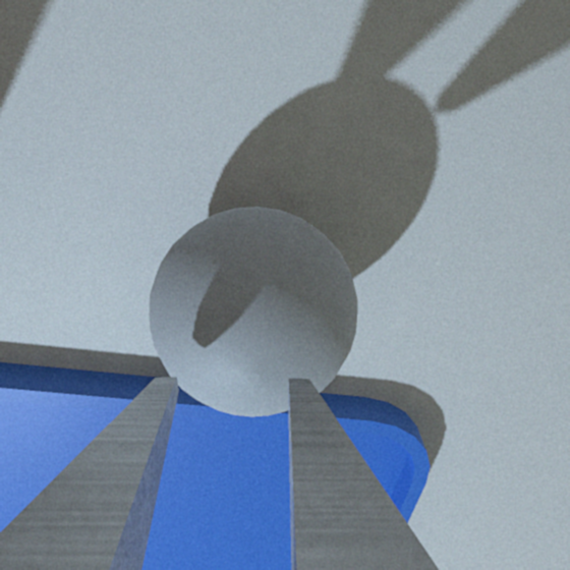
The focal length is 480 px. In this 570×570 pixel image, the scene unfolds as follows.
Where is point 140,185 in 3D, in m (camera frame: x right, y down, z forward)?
(-0.051, -0.035, 0.167)

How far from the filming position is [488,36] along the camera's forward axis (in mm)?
149

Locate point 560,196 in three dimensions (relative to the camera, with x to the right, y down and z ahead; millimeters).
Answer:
(102, -33, 177)

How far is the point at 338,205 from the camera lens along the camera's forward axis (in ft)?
0.572

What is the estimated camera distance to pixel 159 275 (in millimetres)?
140

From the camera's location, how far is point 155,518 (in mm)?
253

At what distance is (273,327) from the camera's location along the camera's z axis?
123 mm

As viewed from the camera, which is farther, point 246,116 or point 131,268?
point 131,268

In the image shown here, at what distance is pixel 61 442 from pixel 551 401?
0.765 ft

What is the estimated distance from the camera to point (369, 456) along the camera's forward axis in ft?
0.778

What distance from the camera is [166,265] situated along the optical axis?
13.8cm

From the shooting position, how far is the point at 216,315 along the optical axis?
12.3 centimetres

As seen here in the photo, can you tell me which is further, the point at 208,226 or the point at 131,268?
the point at 131,268

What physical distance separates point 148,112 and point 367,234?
8.9 cm

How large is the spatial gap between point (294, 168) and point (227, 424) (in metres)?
0.123

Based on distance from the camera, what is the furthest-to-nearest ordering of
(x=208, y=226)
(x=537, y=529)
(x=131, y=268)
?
(x=537, y=529) → (x=131, y=268) → (x=208, y=226)
